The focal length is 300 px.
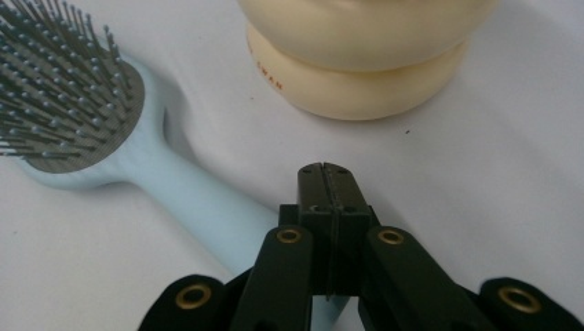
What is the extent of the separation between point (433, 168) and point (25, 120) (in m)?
0.177

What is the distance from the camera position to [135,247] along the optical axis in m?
0.129

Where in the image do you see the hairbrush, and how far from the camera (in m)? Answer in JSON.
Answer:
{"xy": [76, 104], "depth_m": 0.128}

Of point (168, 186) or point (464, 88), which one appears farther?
point (464, 88)

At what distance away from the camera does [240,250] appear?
4.26 inches

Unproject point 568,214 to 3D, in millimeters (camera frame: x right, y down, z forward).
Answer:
(111, 20, 119)

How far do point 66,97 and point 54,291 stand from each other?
8.3 centimetres

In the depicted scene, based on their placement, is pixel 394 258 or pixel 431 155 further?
pixel 431 155

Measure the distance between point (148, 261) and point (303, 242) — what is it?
9.0cm

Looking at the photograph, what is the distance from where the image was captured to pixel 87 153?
12.5cm

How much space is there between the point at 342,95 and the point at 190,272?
9.5 centimetres

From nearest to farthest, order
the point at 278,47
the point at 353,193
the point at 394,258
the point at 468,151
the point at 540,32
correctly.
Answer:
1. the point at 394,258
2. the point at 353,193
3. the point at 278,47
4. the point at 468,151
5. the point at 540,32

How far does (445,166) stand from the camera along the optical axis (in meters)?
0.131

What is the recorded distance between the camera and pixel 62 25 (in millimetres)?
139

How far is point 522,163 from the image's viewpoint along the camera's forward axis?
129 millimetres

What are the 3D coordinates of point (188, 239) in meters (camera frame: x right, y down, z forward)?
(-0.045, 0.032, 0.128)

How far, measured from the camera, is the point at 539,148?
0.429ft

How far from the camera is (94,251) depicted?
0.426ft
